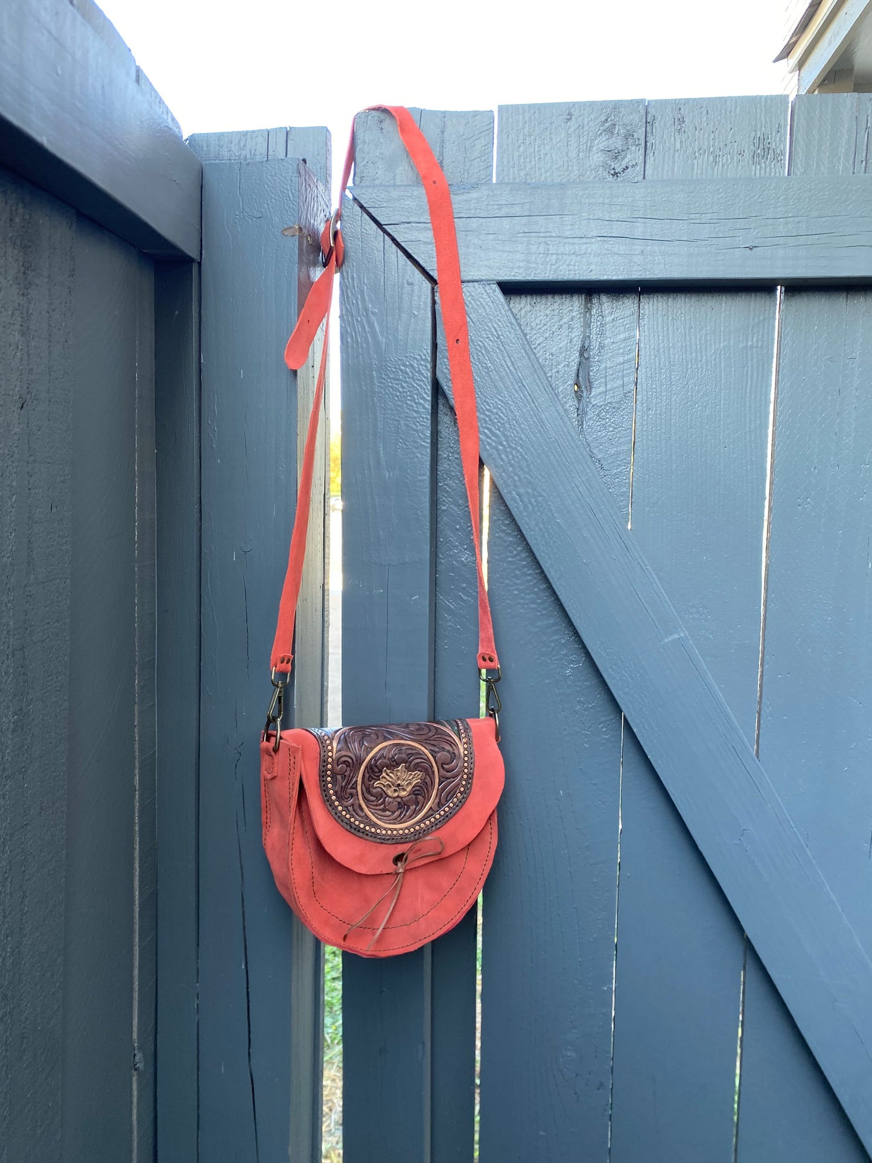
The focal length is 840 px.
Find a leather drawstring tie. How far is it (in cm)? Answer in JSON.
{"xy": [396, 886], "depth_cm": 76.2}
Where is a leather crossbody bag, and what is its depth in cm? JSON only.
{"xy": [394, 780], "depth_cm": 76.5}
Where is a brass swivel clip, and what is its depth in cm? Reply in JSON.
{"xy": [276, 708], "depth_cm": 81.1}
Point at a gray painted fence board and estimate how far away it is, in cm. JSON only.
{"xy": [241, 661], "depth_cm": 84.4}
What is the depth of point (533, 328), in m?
0.843
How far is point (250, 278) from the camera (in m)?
0.820
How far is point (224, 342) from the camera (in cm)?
82.8
